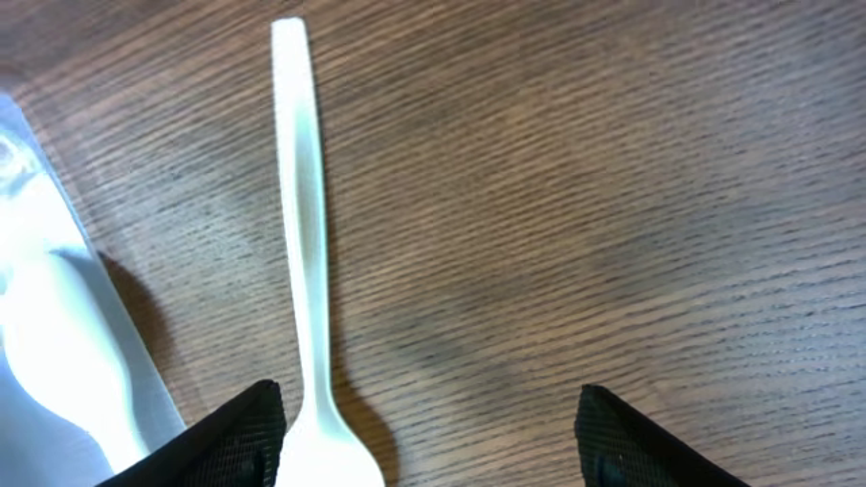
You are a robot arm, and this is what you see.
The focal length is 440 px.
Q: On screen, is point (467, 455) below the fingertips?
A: Yes.
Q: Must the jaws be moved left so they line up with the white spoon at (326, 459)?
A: Yes.
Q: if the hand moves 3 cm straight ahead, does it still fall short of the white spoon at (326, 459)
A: No.
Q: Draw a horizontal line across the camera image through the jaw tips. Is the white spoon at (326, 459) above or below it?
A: Below.
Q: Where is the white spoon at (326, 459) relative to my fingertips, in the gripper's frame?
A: Left 3.0 cm / down 4.1 cm / forward 1.9 cm.
